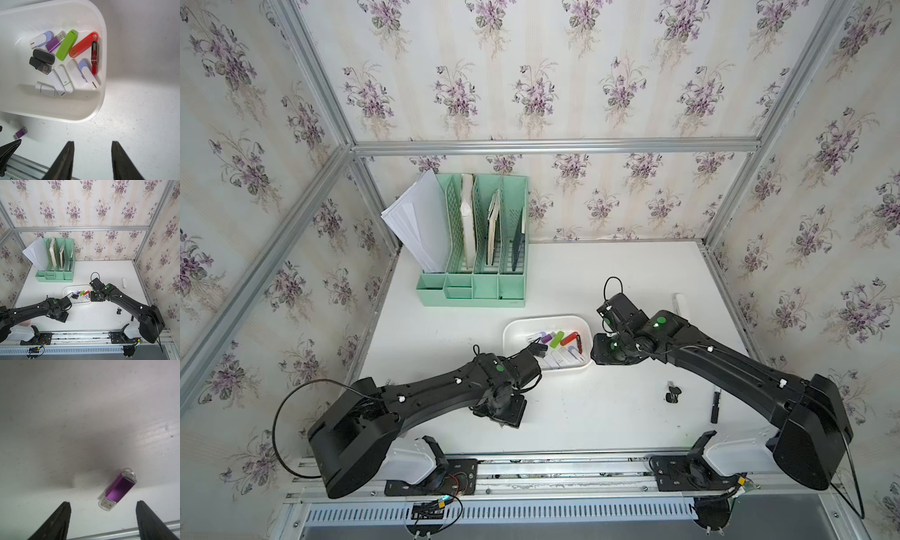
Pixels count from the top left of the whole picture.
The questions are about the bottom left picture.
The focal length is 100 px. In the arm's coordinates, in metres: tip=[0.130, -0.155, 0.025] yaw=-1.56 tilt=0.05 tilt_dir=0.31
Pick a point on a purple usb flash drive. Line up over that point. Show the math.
Purple usb flash drive: pixel (117, 489)
Going straight down, the gripper lands at: (104, 492)
Error right in the picture ≈ 0.013 m
Error up in the picture ≈ 0.007 m
Picture right, in the arm's axes = (cos(yaw), sin(yaw)) = (cos(-1.56), sin(-1.56)) = (0.011, -1.000)
Picture up, in the arm's axes = (-sin(yaw), cos(yaw)) = (1.000, 0.011)
Move = error right × picture right + error up × picture up = 0.013 × (0.011, -1.000) + 0.007 × (1.000, 0.011) = (0.007, -0.013) m
Goal = tip + move = (0.130, -0.155) + (0.007, -0.013) = (0.137, -0.168) m
Length of the move = √(0.007² + (-0.013)²) = 0.015 m
Lined up already (within 0.02 m)? 0.015 < 0.02, so yes
